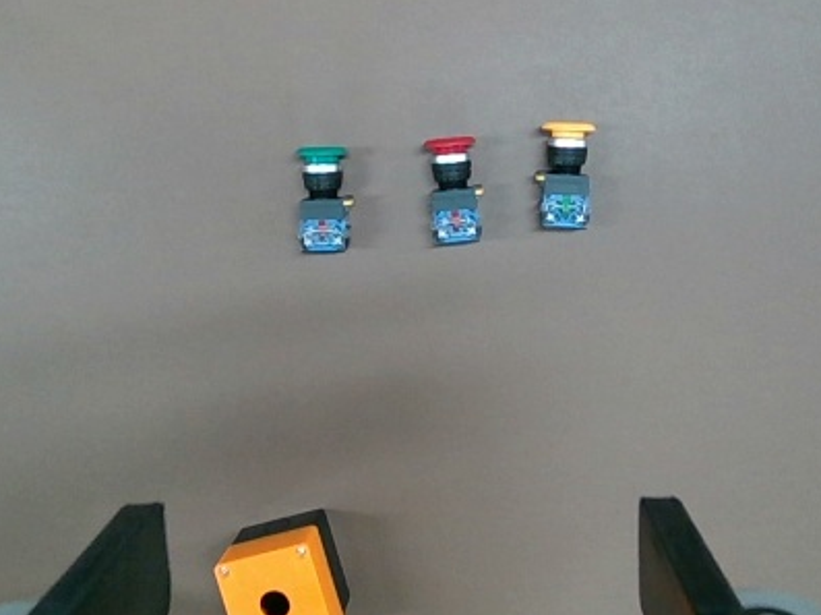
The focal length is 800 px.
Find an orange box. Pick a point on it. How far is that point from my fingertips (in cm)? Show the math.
Where the fingertips would meet: at (402, 514), depth ≈ 16.4 cm
Orange box: at (282, 589), depth ≈ 57.5 cm
Ahead = object depth − fingertip depth = 57.5 − 16.4 = 41.1 cm
Right of the fingertips ≈ -11.4 cm
Down from the fingertips ≈ 20.5 cm
Straight-line distance = √(ahead² + right² + down²) = √(41.1² + (-11.4)² + 20.5²) = 47.3 cm
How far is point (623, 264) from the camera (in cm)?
61.5
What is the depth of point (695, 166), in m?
0.607
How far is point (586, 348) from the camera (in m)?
0.620
